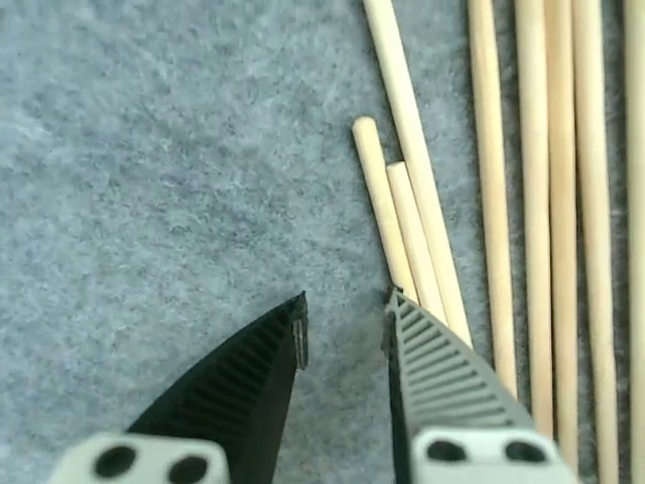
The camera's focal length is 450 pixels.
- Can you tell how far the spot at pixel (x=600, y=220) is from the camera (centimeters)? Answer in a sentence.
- From the lens, the spot at pixel (x=600, y=220) is about 11.4 cm away.
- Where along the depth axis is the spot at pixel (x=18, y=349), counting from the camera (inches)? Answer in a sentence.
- Measured from the camera, the spot at pixel (x=18, y=349) is 5.2 in away.
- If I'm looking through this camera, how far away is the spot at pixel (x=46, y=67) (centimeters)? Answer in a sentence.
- The spot at pixel (x=46, y=67) has a depth from the camera of 10.5 cm.
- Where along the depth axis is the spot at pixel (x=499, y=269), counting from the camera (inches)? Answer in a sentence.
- In this image, the depth of the spot at pixel (x=499, y=269) is roughly 4.8 in.
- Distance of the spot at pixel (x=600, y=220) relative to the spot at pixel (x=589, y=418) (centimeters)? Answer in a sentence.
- The estimated distance from the spot at pixel (x=600, y=220) to the spot at pixel (x=589, y=418) is 6.9 cm.
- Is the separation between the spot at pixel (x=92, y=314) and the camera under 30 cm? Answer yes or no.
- Yes.
